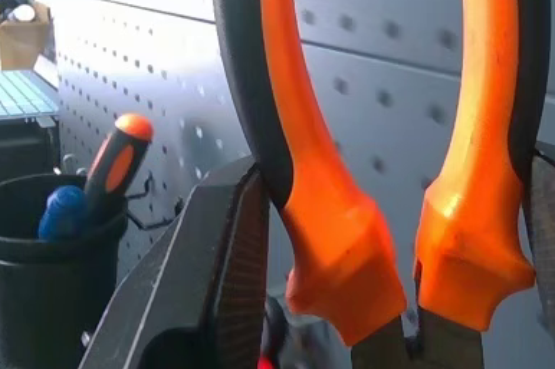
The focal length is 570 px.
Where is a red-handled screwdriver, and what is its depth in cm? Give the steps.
Location: (120, 155)
Edges: (91, 223), (138, 115)
Apparent size = sqrt((138 - 91)**2 + (223 - 115)**2) = 118 px
Actual size ~ 7.2 cm
Distance from the camera = focal length * actual size / apparent size = 570 * 7.2 / 118 = 34.8 cm
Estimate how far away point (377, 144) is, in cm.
20.9
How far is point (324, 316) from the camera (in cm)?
9.1
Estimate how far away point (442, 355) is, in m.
0.09
